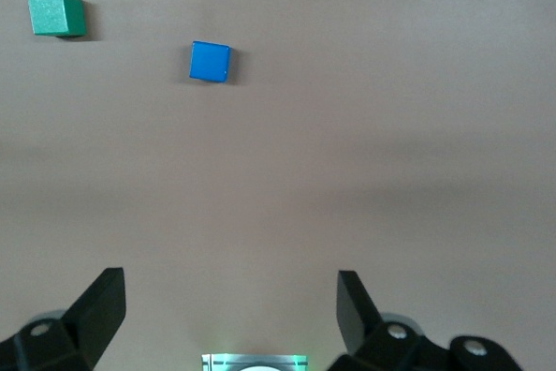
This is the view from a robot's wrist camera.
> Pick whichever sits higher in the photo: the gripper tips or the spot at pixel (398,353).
the gripper tips
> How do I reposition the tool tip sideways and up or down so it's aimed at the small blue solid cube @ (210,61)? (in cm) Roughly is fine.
left by 5 centimeters; up by 14 centimeters
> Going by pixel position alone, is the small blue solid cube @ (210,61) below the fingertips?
no
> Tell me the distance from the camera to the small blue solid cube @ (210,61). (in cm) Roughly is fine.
50 centimeters
